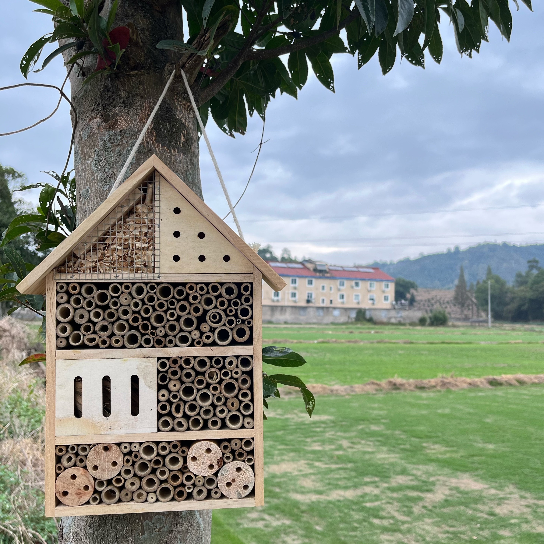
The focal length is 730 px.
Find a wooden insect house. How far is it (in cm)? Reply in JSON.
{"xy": [153, 357], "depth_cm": 81.3}
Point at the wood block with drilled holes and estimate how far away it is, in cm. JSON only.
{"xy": [74, 486], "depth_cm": 80.0}
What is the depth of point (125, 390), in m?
0.81
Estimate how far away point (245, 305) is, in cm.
82.9
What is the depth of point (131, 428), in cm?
81.1
